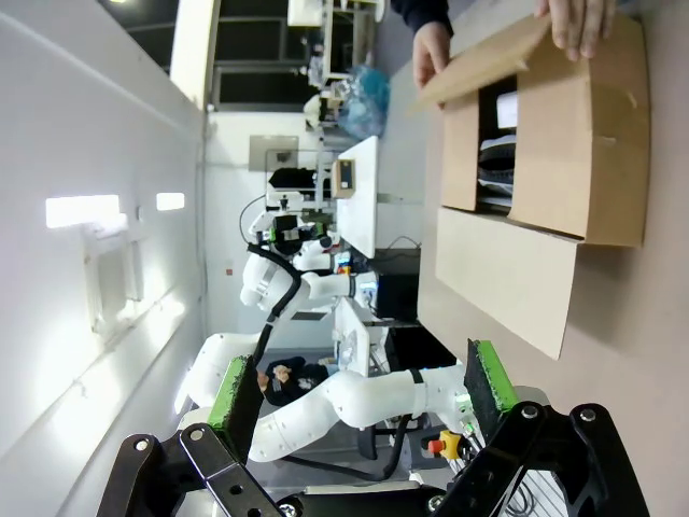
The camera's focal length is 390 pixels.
Compute the depth of point (596,425) in camera coordinates. Use cm. Answer: 8.9
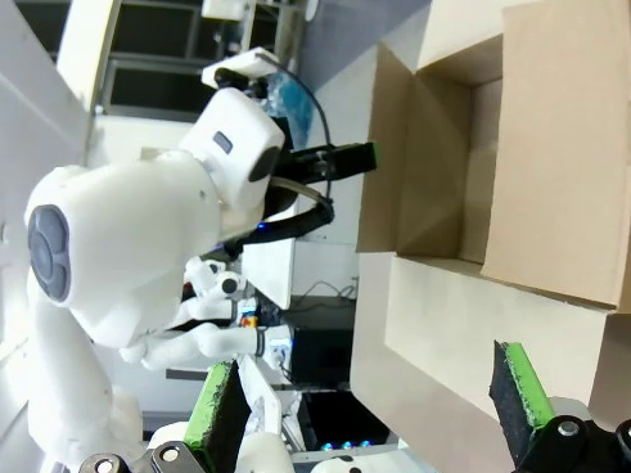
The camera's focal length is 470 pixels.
Compute the depth of point (347,77) in camera coordinates. Use cm. Answer: 351.3
